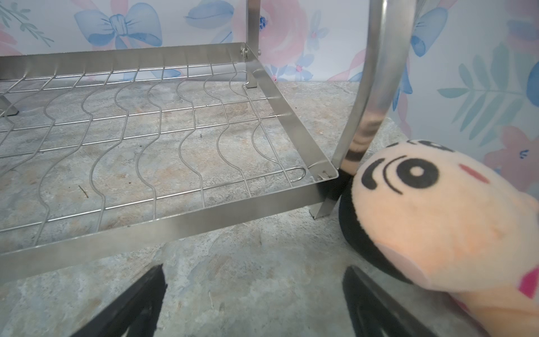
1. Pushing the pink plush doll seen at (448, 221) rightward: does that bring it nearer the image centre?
no
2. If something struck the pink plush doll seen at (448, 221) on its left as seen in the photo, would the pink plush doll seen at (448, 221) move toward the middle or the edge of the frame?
the edge
